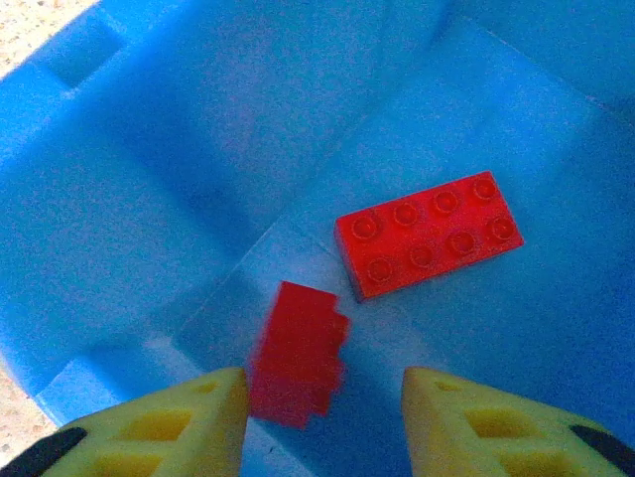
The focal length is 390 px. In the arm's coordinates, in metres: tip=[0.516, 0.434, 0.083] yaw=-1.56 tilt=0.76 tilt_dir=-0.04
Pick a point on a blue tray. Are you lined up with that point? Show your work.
Blue tray: at (189, 143)
Going straight down, the gripper lands at: (320, 381)
Offset right in the picture ≈ -0.028 m
Offset up in the picture ≈ 0.049 m
Picture right, in the arm's axes = (cos(yaw), sin(yaw)) = (cos(-1.56), sin(-1.56)) = (0.011, -1.000)
Picture up, in the arm's axes = (-sin(yaw), cos(yaw)) = (1.000, 0.011)
Move = offset right · picture right + offset up · picture up = -0.028 · (0.011, -1.000) + 0.049 · (1.000, 0.011) = (0.049, 0.029) m
Target = tip + move = (0.516, 0.434) + (0.049, 0.029) = (0.565, 0.463) m
Distance to move = √(0.049² + 0.029²) = 0.057 m
Lined up (within 0.02 m)? 0.057 ≥ 0.02, so no
